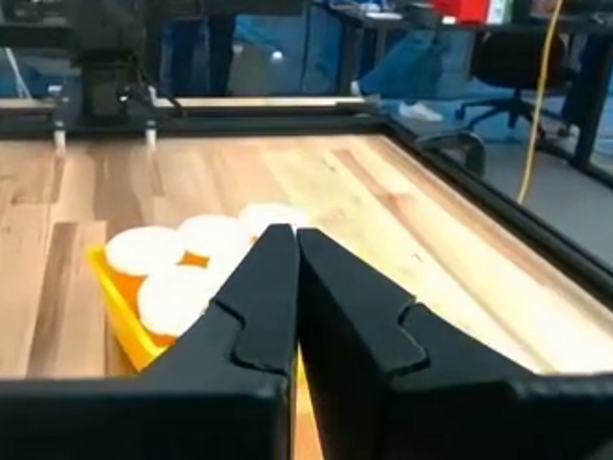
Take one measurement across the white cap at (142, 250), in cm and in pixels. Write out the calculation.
True span ≈ 4.5 cm
Edge pixels: (107, 250), (183, 250)
Span in pixels = 183 − 107 = 76 px
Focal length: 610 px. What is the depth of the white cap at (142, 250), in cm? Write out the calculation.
Depth = focal length × true span / span in pixels = 610 × 4.5 / 76 = 36.1 cm
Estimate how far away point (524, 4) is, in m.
2.550
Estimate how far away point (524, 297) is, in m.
0.455
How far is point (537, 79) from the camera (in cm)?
306.7
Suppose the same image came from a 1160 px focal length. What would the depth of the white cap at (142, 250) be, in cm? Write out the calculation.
Depth = focal length × true span / span in pixels = 1160 × 4.5 / 76 = 68.7 cm
